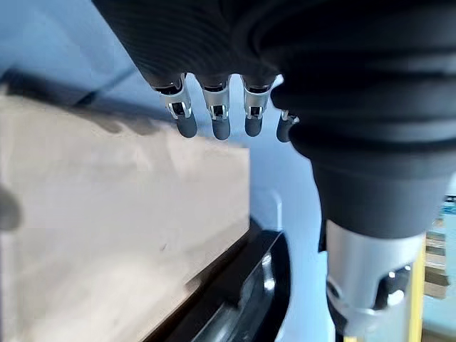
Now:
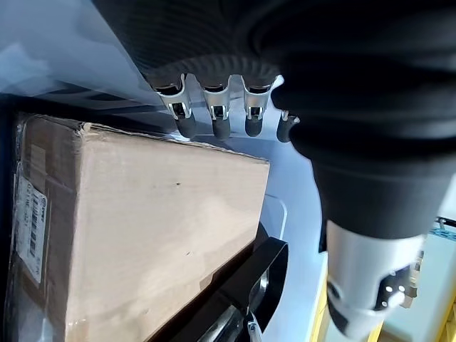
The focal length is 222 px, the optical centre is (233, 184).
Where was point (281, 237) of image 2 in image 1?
[276, 229]
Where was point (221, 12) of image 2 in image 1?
on the gripper
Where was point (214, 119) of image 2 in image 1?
on the gripper
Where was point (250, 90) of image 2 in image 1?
on the gripper
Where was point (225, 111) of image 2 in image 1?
on the gripper
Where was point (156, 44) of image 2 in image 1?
on the gripper
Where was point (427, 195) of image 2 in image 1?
on the gripper
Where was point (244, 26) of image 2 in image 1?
on the gripper
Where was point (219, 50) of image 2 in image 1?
on the gripper
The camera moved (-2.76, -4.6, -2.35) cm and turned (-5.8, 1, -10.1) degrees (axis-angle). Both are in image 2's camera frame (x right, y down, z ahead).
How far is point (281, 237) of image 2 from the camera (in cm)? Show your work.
Match in image 1: (276, 229)
Lens distortion: small
With the camera's turn undone = (276, 229) rotated by (5.8, -1, 10.1) degrees = (265, 212)
Disparity in y = 212 - 237 = -25 px
Pixels from centre = 212 - 184 = 28 px
Depth = (focal length · move down - pixels from centre · move ahead) / disparity = (222 · (-4.6) - 28 · (-2.35)) / (-25) = (-1021.2 - (-65.8)) / (-25) = -955.4 / (-25) = 38.2 cm
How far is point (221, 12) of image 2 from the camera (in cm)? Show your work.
Match in image 1: it moves with the camera, so can't triangulate
Depth ≈ 5.5 cm
